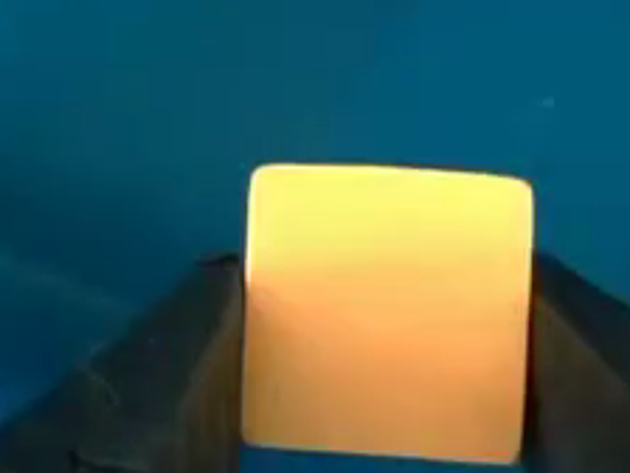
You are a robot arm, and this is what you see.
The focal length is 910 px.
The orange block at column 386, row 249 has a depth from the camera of 9.5 cm.
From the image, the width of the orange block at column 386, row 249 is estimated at 2.9 cm.
